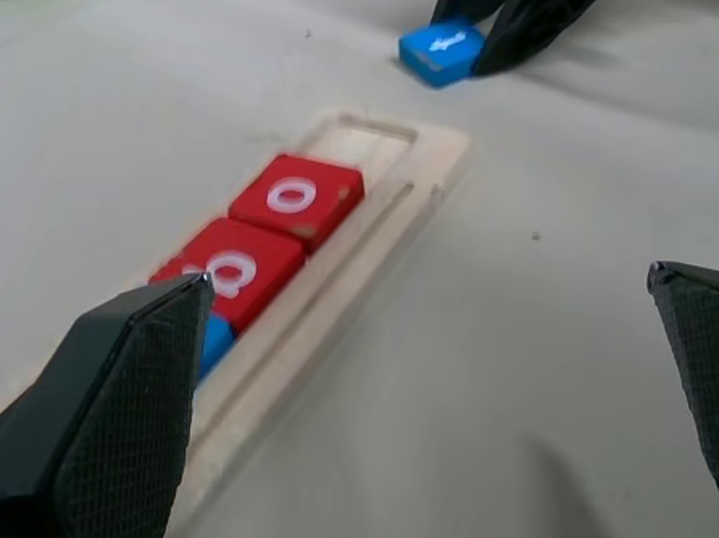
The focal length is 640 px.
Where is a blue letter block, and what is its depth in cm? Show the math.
Location: (439, 52)
Edges: (409, 66), (483, 39)
Size in pixels = √((483 − 409)² + (66 − 39)²) = 79 px
Real size ≈ 3.1 cm
Depth = focal length × real size / size in pixels = 640 × 3.1 / 79 = 25.1 cm
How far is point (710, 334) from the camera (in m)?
0.086
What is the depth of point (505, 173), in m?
0.202
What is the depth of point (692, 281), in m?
0.092
